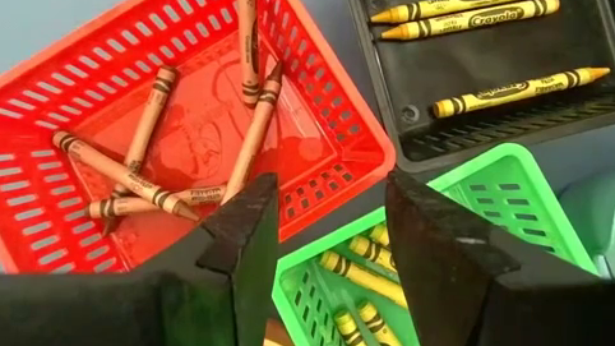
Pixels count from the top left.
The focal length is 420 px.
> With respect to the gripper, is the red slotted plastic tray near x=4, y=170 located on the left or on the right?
left
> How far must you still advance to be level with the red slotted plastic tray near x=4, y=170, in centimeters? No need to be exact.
6 centimeters
